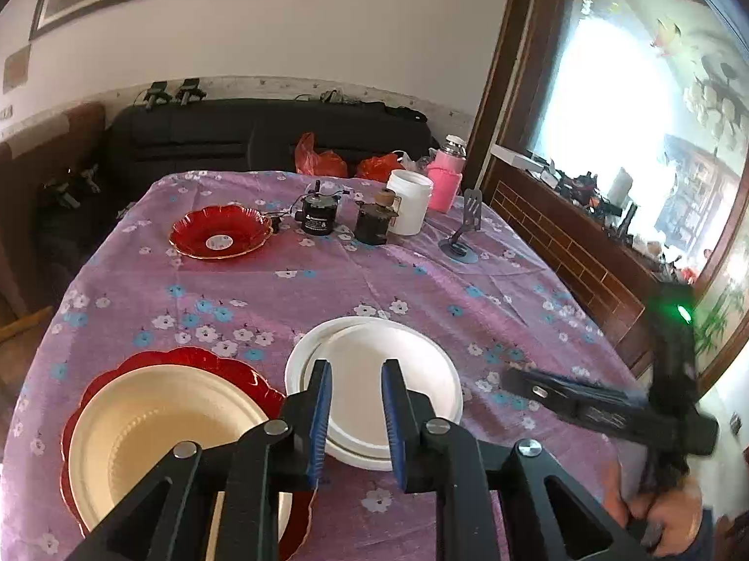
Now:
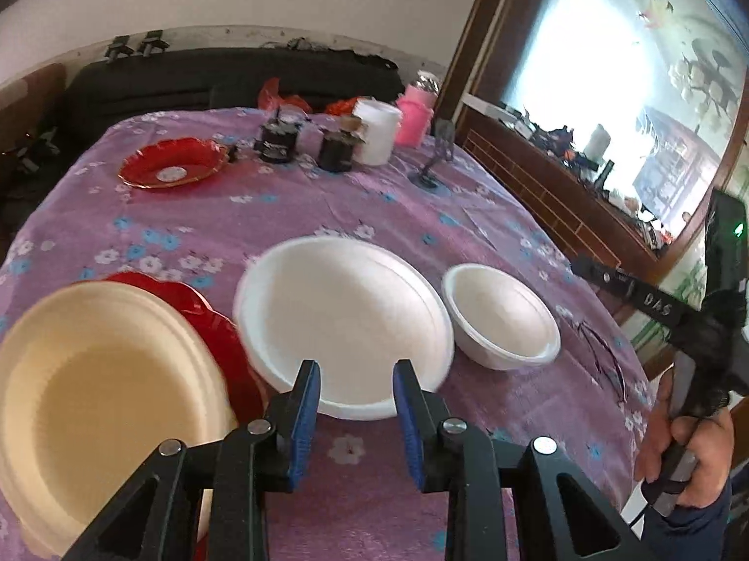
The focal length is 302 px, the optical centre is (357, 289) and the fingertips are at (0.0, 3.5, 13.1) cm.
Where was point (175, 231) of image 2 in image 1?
[227, 303]
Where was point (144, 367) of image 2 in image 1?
[207, 426]
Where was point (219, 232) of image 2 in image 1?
[267, 306]
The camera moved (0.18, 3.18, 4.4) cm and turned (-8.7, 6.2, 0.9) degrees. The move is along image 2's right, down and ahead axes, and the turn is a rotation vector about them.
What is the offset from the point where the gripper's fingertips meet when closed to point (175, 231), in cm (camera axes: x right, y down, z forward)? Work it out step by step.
Match in image 1: (227, 303)
Lens distortion: too large to triangulate
Depth by eye ≈ 27.6 cm
Right of the camera ≈ -19.4 cm
Down from the camera ≈ -6.2 cm
From the fingertips = (right, down, depth) - fingertips = (-19.4, -6.2, 27.6) - (0.0, 3.5, 13.1) = (-19.4, -9.7, 14.5) cm
Would the fingertips close on that exact spot? no
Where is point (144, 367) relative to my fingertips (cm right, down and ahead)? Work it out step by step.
Match in image 1: (207, 426)
Lens distortion: too large to triangulate
Depth by eye ≈ 13.6 cm
Right of the camera ≈ -12.1 cm
Down from the camera ≈ 4.4 cm
From the fingertips = (right, down, depth) - fingertips = (-12.1, 4.4, 13.6) - (0.0, 3.5, 13.1) = (-12.1, 0.9, 0.5) cm
Would the fingertips close on that exact spot? no
